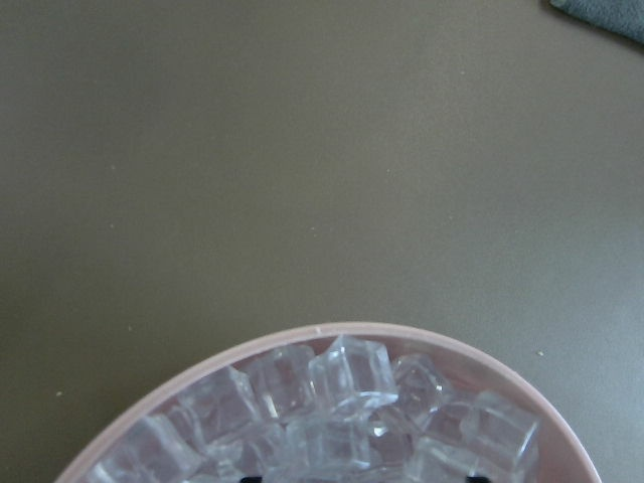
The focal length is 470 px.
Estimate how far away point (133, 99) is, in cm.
22.3
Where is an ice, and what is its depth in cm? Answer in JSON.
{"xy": [352, 376], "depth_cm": 15.7}
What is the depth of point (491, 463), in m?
0.164
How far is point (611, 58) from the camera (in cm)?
30.3
